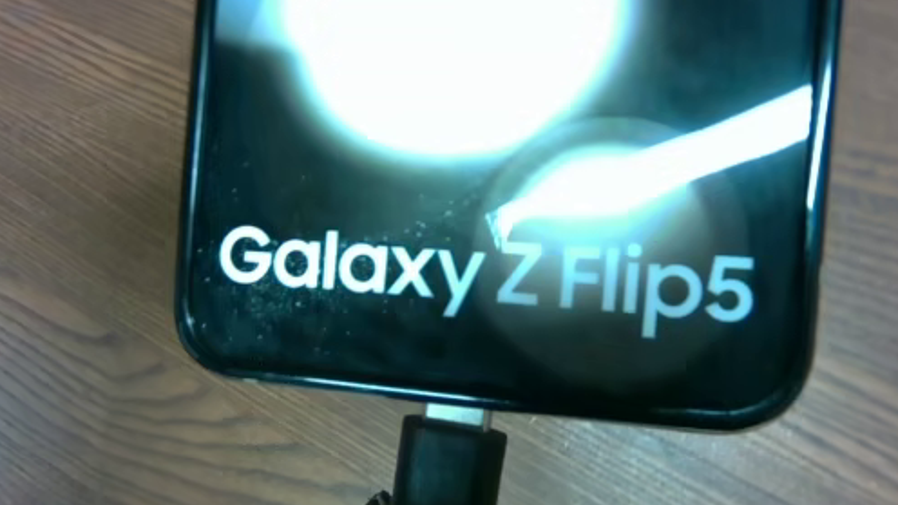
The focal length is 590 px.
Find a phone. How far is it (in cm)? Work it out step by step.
Position in the image: (509, 174)
Endpoints: (187, 165), (822, 216)
Apparent span = √((822 − 187)² + (216 − 165)²) = 637 px
Physical span ≈ 7.5 cm
Distance = focal length × physical span / apparent span = 590 × 7.5 / 637 = 6.9 cm
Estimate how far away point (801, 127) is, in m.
0.064
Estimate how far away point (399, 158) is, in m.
0.069
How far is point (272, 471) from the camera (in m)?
0.311
